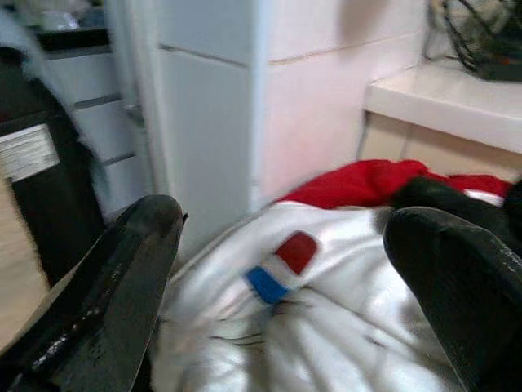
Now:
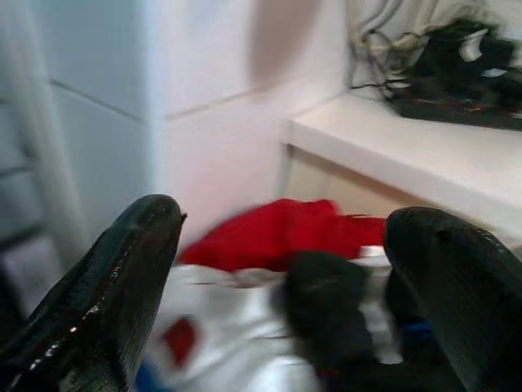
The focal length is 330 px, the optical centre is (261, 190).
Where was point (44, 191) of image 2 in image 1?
[147, 155]
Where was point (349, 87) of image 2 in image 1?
[427, 59]
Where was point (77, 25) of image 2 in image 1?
out of view
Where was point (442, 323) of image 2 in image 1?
on the gripper
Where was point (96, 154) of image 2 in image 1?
[200, 110]
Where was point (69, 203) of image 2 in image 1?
[169, 164]
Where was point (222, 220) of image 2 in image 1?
[306, 182]
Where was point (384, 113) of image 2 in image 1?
[468, 79]
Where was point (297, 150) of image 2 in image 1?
[374, 117]
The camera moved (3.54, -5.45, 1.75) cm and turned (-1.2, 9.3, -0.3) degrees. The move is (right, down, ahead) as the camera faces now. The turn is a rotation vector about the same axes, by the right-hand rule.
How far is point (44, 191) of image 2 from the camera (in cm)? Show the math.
Same point in image 1: (147, 155)
Lens distortion: small
Corrected for the turn = (147, 155) rotated by (1.2, -9.3, 0.3) degrees = (83, 144)
Disparity in y = 144 − 191 = -47 px
Pixels from centre = 144 − 190 = -46 px
Depth = (focal length × move down − pixels from centre × move ahead) / disparity = (330 × (-5.45) − (-46) × 1.75) / (-47) = (-1798.5 − (-80.5)) / (-47) = -1718 / (-47) = 36.6 cm
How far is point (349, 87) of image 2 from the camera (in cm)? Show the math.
Same point in image 1: (427, 59)
Lens distortion: small
Corrected for the turn = (427, 59) rotated by (1.2, -9.3, 0.3) degrees = (366, 60)
Disparity in y = 60 − 87 = -27 px
Pixels from centre = 60 − 190 = -130 px
Depth = (focal length × move down − pixels from centre × move ahead) / disparity = (330 × (-5.45) − (-130) × 1.75) / (-27) = (-1798.5 − (-227.5)) / (-27) = -1571 / (-27) = 58.2 cm
